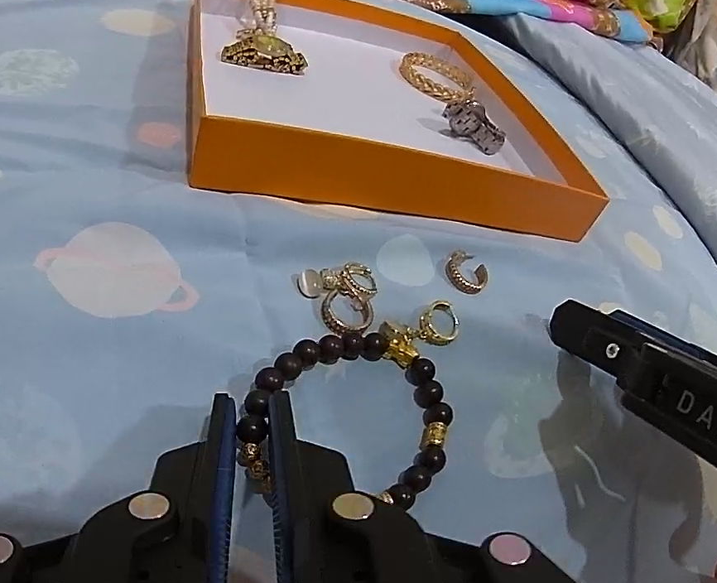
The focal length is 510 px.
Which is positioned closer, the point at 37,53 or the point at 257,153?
the point at 257,153

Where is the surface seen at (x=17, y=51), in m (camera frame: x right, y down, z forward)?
(-0.173, -0.129, 0.202)

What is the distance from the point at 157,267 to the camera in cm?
15.0

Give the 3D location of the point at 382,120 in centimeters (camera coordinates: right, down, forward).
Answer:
(1.5, -9.3, 26.8)

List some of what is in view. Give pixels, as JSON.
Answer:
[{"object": "beaded bracelet", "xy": [344, 398]}]

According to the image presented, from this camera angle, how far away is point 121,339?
0.424 feet

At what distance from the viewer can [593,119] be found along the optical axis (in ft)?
1.47

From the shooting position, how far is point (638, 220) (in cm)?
32.2

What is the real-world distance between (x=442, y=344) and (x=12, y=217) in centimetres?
15.3

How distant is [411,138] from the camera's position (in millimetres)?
267

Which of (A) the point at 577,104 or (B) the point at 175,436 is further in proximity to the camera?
(A) the point at 577,104

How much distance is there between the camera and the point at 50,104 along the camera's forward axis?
183 millimetres

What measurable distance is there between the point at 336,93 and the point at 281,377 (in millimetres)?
190

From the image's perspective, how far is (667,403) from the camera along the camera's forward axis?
0.408ft

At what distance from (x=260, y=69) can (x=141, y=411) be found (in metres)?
0.21

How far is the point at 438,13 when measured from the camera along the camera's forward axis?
49.2 cm

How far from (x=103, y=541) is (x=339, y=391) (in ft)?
0.31
